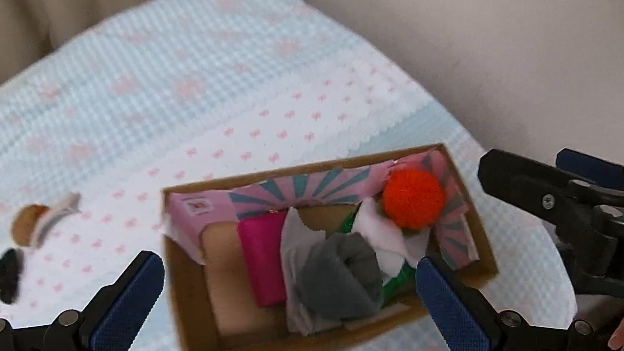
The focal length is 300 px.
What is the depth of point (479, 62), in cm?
50.1
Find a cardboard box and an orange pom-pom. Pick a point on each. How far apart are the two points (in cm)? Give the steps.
Cardboard box: at (325, 341), depth: about 22.2 cm
Orange pom-pom: at (414, 197), depth: about 31.4 cm
Offset in the image plane: about 15.5 cm
Depth offset = 31.4 - 22.2 = 9.2 cm
Total distance = sqrt(offset in the image plane^2 + depth offset^2) = sqrt(15.5^2 + 9.2^2) = 18.0 cm
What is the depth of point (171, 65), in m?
0.46
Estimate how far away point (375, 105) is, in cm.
46.5
